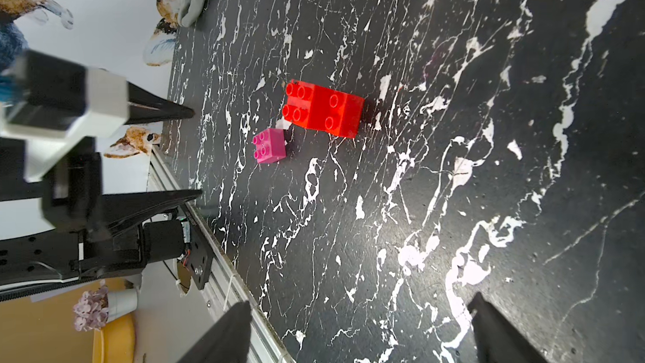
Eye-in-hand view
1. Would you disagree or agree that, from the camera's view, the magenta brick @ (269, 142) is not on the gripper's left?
disagree
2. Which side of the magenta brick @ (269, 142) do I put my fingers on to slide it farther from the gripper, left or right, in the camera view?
right
